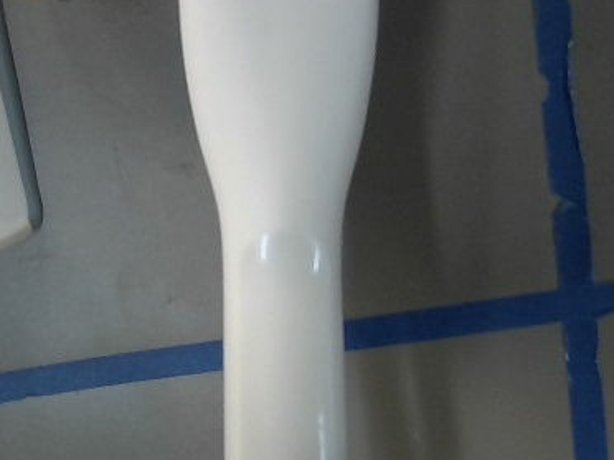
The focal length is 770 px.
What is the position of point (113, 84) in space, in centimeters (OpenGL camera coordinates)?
(-5.6, 4.2, -21.9)

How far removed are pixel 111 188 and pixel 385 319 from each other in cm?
9.0

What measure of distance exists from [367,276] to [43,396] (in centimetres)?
10.8

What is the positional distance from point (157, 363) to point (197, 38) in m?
0.114

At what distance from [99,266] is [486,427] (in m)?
0.127

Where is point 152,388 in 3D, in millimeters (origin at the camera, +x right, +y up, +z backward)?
(-48, -49, -233)

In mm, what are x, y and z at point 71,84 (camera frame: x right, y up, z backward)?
(-68, 42, -219)

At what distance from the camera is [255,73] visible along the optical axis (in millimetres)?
148

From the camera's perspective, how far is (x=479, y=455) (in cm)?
23.8

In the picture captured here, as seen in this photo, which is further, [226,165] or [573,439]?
[573,439]

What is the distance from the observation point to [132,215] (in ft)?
0.738

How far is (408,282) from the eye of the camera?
22.9 cm

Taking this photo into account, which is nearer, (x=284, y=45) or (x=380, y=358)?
(x=284, y=45)

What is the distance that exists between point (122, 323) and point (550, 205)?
0.426 ft

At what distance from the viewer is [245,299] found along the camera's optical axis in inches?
5.79

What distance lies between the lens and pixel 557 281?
0.230 m

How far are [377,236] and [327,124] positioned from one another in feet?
0.265

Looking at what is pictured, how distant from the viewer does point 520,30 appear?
220 millimetres

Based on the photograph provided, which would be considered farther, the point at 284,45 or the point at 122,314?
the point at 122,314

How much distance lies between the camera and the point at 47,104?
0.720 feet

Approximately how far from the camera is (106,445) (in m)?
0.236
